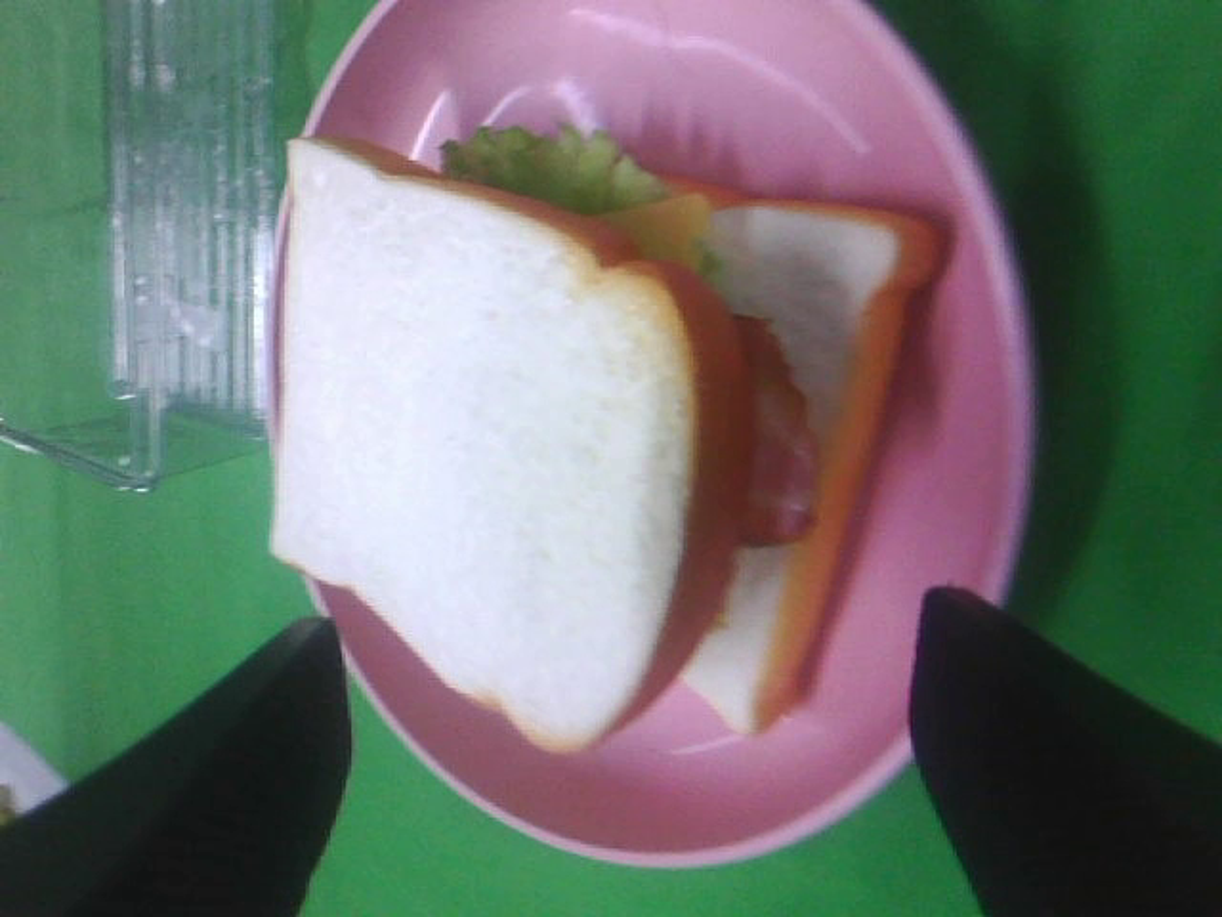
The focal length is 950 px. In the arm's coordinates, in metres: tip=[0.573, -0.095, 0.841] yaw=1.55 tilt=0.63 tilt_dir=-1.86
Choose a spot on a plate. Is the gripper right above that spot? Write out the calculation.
Plate: pixel (766, 96)
Spot straight below the gripper: (902, 536)
Gap right in the picture ≈ -0.037 m
Gap up in the picture ≈ 0.088 m
Picture right, in the arm's axes = (cos(yaw), sin(yaw)) = (cos(1.55), sin(1.55)) = (0.021, 1.000)
Picture up, in the arm's axes = (-sin(yaw), cos(yaw)) = (-1.000, 0.021)
Move = gap right × picture right + gap up × picture up = -0.037 × (0.021, 1.000) + 0.088 × (-1.000, 0.021) = (-0.089, -0.035) m
Target = tip + move = (0.573, -0.095) + (-0.089, -0.035) = (0.484, -0.130) m
Length of the move = √((-0.089)² + (-0.035)²) = 0.096 m
Lined up (within 0.02 m)? 0.096 ≥ 0.02, so no
